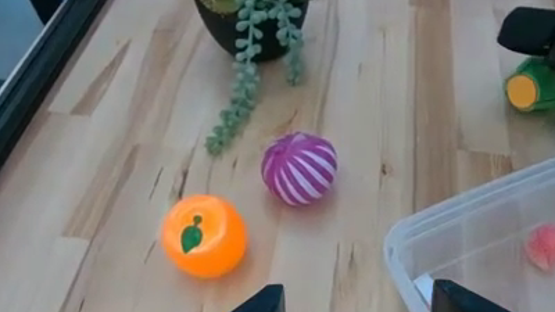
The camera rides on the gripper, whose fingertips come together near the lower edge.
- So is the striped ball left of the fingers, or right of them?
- left
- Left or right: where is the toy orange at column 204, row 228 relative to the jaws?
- left
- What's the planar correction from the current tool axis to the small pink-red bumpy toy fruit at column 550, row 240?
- 14.9 cm to the right; 5.9 cm down
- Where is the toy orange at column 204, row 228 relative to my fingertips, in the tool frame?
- 7.8 cm to the left; 4.1 cm down; 16.1 cm forward
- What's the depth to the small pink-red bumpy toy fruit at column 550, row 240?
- 30.4 cm
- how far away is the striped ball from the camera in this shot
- 30.5 cm
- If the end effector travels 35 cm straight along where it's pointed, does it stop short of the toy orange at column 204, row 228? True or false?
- false
